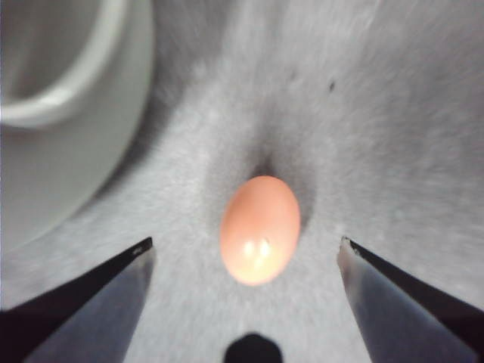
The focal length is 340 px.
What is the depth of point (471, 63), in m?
0.197
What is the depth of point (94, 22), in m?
0.125
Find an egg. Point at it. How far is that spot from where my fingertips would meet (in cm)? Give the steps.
Where the fingertips would meet: pixel (247, 246), depth: about 13.4 cm
Egg: pixel (261, 221), depth: about 17.6 cm
Forward = object depth - fingertip depth = 17.6 - 13.4 = 4.2 cm
Right of the fingertips: about 0.7 cm
Down from the fingertips: about -0.5 cm
Total distance = sqrt(forward^2 + right^2 + down^2) = sqrt(4.2^2 + 0.7^2 + (-0.5)^2) = 4.3 cm
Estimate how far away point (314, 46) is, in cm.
20.9
